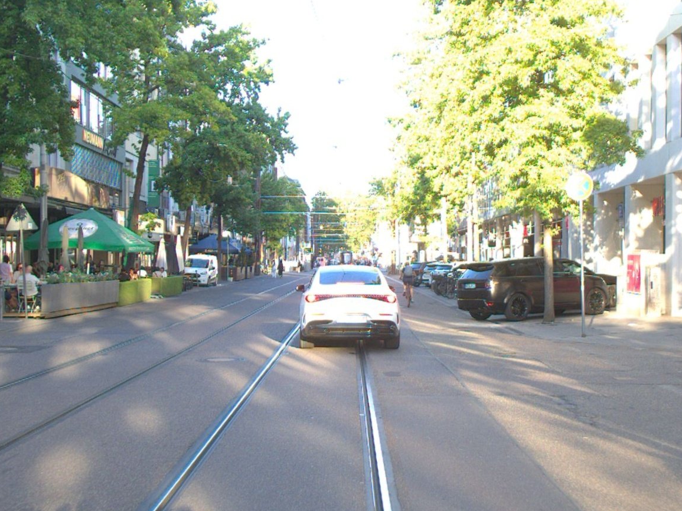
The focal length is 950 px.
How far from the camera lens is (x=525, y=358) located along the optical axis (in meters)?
15.6

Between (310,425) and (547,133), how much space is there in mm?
17828

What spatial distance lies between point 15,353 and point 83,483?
1056 cm

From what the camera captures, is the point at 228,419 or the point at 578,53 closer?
the point at 228,419

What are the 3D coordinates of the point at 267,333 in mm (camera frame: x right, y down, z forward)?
(-1615, 1633, 21011)

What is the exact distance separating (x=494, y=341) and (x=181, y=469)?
41.3ft

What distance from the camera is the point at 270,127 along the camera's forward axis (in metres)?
56.3

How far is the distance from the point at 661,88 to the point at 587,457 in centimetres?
2190

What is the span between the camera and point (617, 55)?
103 feet

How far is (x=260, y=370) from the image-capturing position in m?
14.0

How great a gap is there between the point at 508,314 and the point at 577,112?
18.7 feet

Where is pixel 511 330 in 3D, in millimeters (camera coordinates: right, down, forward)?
(4202, 1761, 23358)

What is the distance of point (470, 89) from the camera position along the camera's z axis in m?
26.5

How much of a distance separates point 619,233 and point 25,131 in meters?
20.4

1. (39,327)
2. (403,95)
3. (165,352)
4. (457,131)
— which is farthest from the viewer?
(403,95)

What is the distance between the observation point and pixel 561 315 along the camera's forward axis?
2801cm

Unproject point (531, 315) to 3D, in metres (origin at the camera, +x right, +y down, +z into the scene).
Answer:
(5.77, 1.74, 28.77)

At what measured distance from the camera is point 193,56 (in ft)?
136

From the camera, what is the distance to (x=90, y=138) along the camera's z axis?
1946 inches

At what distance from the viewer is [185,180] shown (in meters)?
53.7

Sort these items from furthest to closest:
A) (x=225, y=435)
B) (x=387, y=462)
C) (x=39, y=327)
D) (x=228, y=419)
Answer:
(x=39, y=327)
(x=228, y=419)
(x=225, y=435)
(x=387, y=462)

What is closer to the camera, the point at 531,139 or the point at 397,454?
the point at 397,454

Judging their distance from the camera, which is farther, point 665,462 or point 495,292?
point 495,292
